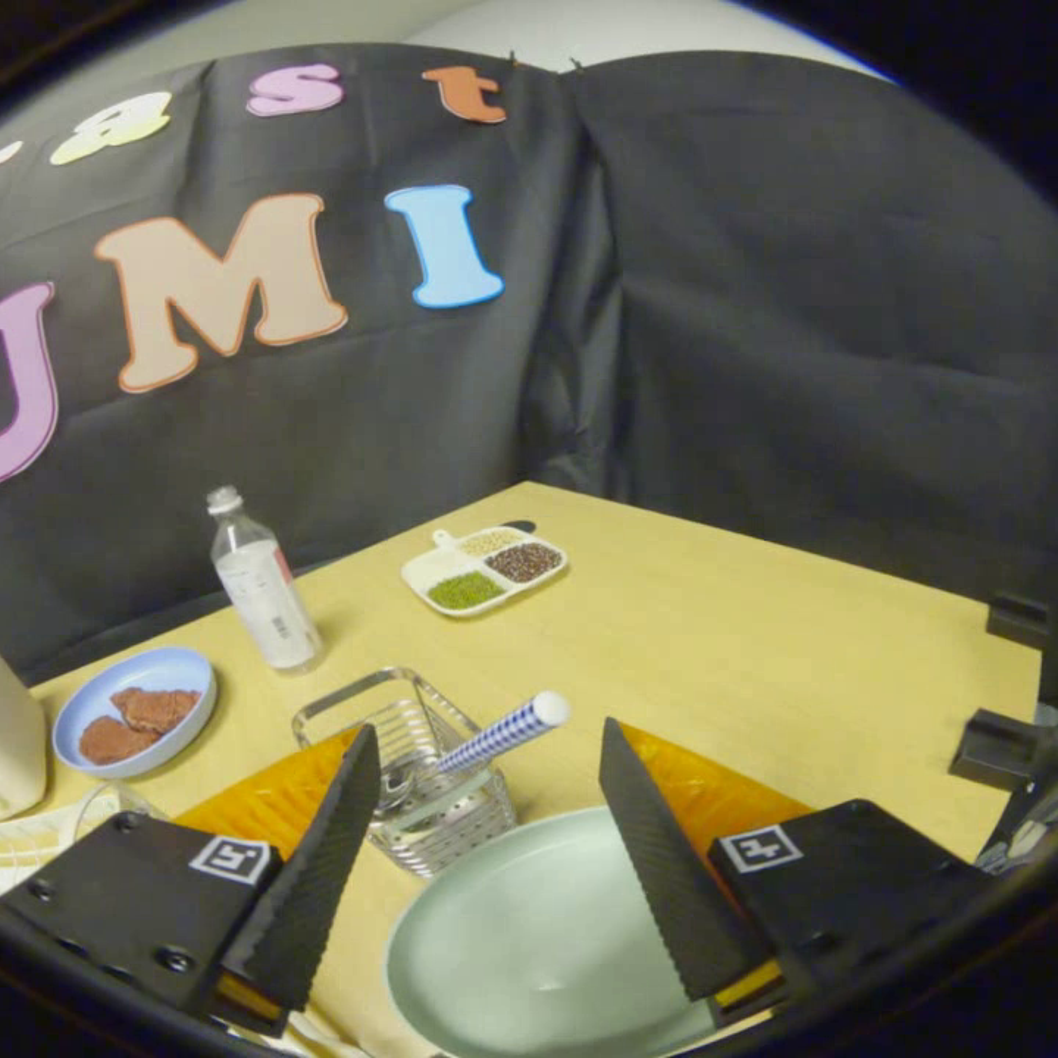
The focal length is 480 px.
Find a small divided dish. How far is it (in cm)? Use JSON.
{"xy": [459, 556], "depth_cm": 58.4}
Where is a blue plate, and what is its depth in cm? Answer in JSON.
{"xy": [165, 670], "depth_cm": 42.6}
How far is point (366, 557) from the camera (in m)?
0.646
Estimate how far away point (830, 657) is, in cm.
31.3
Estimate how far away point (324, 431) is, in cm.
73.9
